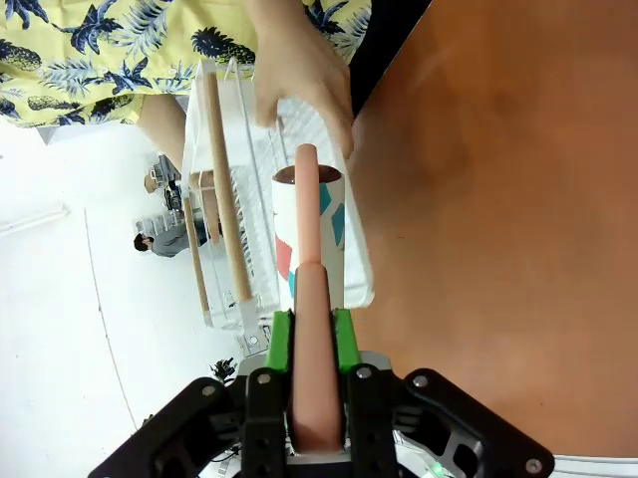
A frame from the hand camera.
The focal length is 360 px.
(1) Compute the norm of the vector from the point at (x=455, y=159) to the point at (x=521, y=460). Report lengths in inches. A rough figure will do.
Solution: Somewhere around 16 in.
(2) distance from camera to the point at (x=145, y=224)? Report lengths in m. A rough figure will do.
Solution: The point at (x=145, y=224) sits about 5.41 m away.
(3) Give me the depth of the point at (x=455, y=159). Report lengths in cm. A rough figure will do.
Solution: About 42 cm.
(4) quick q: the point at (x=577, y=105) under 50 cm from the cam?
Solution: Yes
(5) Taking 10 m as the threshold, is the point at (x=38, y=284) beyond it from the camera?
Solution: No
